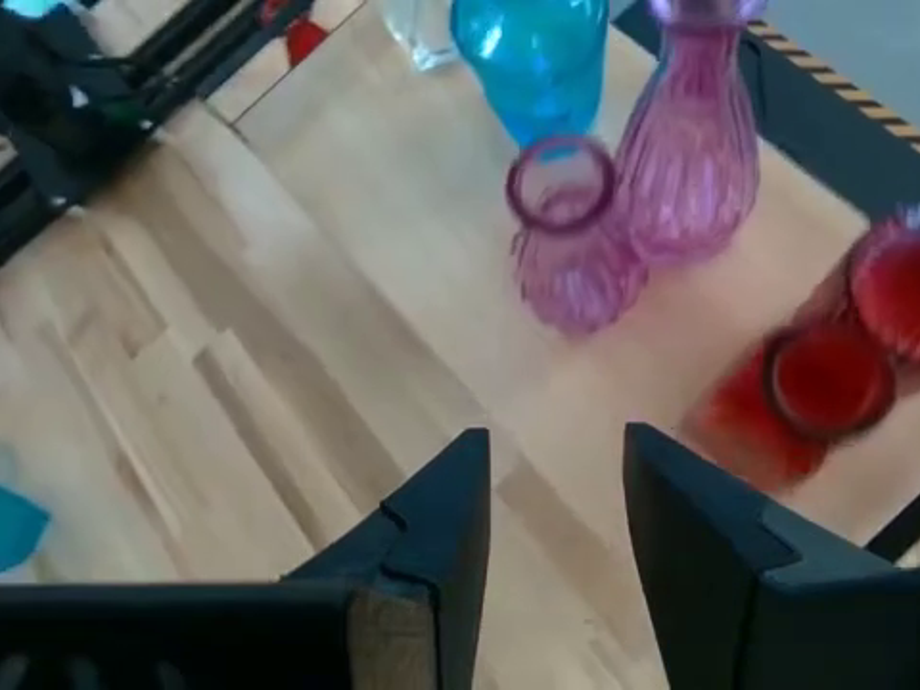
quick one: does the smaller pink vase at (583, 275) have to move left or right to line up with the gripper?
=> left
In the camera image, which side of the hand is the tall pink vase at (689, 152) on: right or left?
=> right
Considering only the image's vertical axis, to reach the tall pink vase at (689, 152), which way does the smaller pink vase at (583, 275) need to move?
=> up
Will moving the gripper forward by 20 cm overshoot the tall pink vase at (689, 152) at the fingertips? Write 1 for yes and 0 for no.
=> 1
